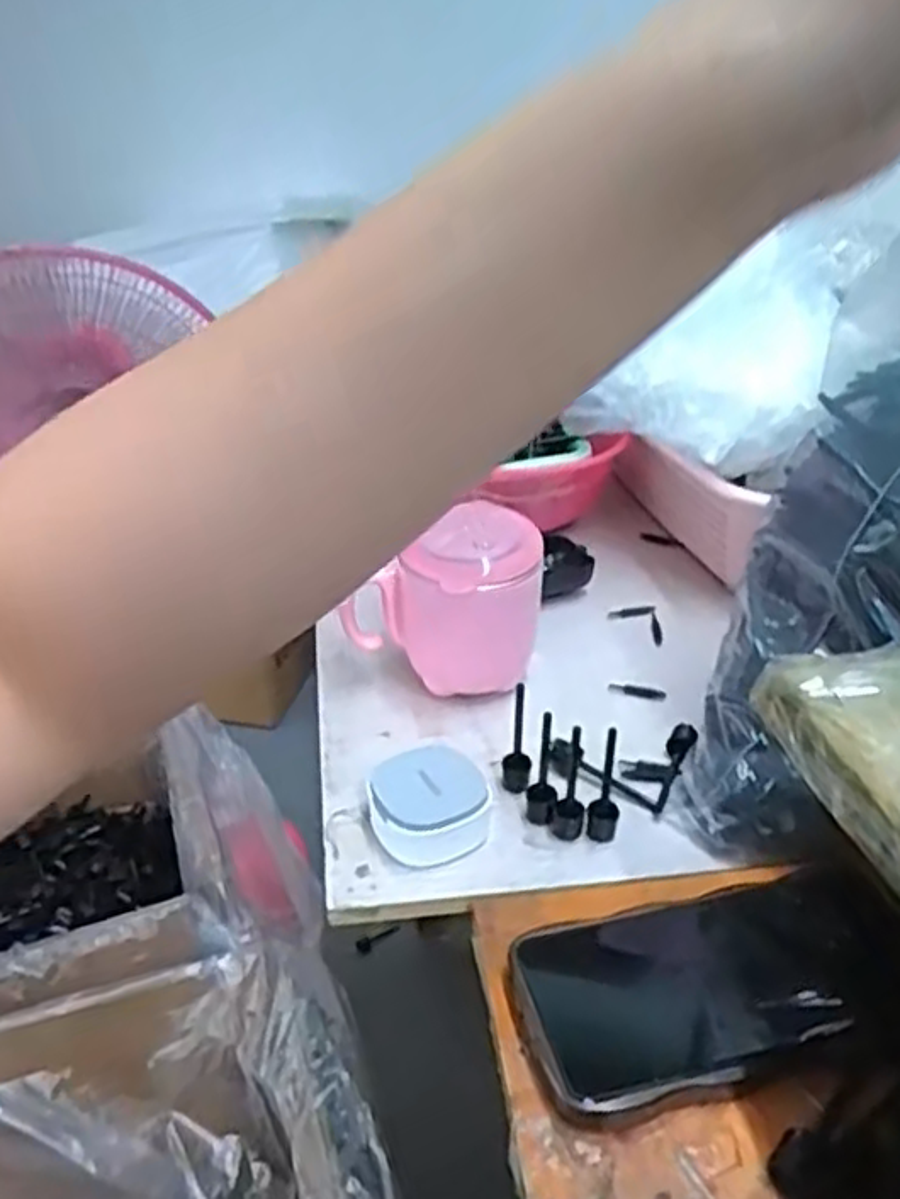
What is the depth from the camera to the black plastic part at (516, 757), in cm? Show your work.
Opposite edges: (518, 683), (517, 794)
Real size parallel to the image plane ≈ 5.6 cm
Size in pixels = √((518 − 517)² + (794 − 683)²) = 111 px
Focal length ≈ 950 px
Distance from the camera = focal length × real size / size in pixels = 950 × 5.6 / 111 = 47.9 cm
